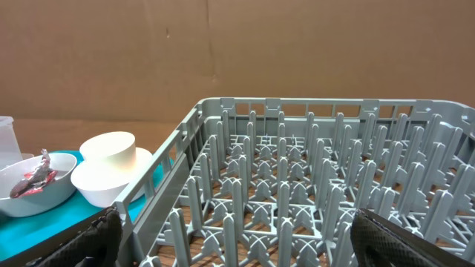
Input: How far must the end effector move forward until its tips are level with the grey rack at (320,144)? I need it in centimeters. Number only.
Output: 24.4
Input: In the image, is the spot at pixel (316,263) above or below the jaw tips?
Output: below
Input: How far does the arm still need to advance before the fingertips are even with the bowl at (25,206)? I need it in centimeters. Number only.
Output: 18.0
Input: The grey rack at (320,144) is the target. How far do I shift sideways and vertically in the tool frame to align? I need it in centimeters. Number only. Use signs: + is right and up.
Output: [12.5, -9.3]
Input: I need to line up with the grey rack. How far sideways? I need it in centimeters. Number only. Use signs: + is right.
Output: 12.5
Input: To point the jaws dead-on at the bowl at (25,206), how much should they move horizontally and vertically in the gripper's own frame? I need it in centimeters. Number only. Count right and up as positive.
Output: [-28.7, -15.5]
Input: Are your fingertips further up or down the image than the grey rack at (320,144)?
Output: down
